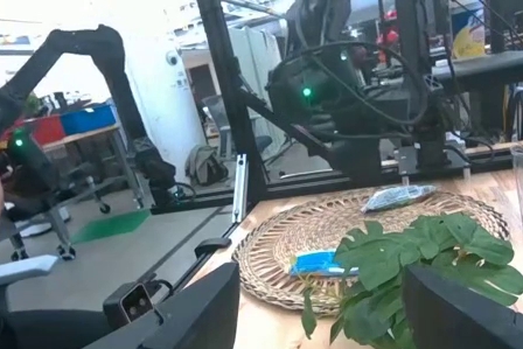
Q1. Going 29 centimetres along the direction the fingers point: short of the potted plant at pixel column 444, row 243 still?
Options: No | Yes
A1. No

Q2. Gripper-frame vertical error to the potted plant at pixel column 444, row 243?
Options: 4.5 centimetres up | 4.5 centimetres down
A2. 4.5 centimetres down

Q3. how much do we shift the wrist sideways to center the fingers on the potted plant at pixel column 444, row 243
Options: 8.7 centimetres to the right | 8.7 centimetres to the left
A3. 8.7 centimetres to the right

